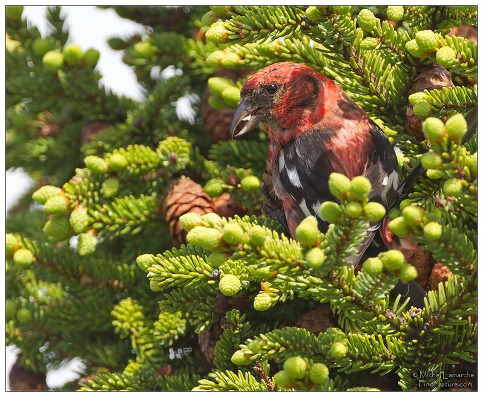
the point at <111, 245> distance from viewpoint: 54.6 cm
lens-to-brown pine cone located at <421, 85> distance: 41.3 cm
the point at <258, 163> distance from viewpoint: 48.6 cm
depth to the point at <125, 169>: 46.5 cm
